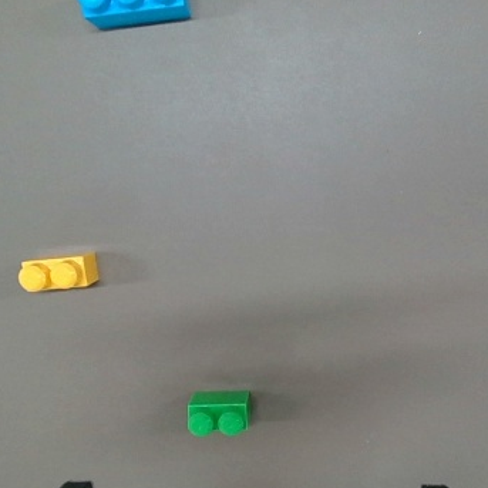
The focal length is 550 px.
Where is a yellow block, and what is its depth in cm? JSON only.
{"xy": [73, 271], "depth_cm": 53.8}
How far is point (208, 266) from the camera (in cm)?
59.0
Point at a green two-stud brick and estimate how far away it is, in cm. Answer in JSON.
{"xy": [222, 410], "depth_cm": 57.6}
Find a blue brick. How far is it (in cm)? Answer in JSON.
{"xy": [121, 0], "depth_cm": 49.5}
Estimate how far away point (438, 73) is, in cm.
55.5
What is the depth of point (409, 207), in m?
0.581
